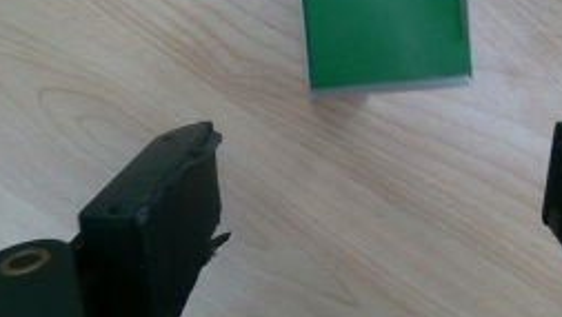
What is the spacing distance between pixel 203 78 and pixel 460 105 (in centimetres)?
11.9

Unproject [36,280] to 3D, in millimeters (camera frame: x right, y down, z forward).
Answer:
(-30, 15, 66)

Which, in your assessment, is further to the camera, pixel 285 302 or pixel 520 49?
pixel 285 302

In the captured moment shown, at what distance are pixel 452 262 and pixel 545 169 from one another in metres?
0.062

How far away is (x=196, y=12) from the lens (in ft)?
0.724

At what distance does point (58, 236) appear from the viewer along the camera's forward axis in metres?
0.239

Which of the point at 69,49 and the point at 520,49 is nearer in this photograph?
the point at 520,49

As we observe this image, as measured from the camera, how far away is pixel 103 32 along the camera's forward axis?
22.6 centimetres

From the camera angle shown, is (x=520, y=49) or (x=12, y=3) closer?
(x=520, y=49)

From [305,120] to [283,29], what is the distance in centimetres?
4.3

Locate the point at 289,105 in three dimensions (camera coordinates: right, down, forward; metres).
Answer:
(0.005, -0.024, 0.221)

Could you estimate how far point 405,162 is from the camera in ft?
0.718

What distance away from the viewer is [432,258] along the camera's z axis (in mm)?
223

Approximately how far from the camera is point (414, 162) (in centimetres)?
21.9

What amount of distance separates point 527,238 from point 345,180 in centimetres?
9.0

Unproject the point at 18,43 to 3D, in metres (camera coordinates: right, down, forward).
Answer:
(-0.117, -0.053, 0.230)

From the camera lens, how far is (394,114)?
0.217 m

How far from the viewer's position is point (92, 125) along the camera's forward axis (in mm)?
231

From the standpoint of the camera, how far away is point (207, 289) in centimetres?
23.5

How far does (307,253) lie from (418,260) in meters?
0.052

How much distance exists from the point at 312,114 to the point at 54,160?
0.119m
